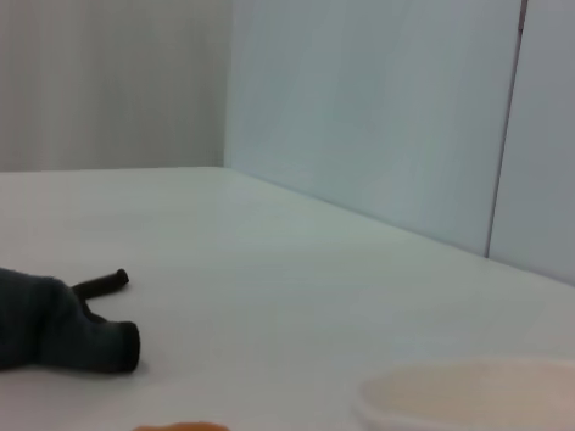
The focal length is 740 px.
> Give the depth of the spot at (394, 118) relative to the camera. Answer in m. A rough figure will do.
Approximately 0.65 meters.
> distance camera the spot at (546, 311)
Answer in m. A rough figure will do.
Approximately 0.48 meters.
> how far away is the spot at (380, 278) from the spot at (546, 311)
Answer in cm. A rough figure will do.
Approximately 11 centimeters.
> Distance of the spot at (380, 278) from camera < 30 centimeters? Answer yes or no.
No.
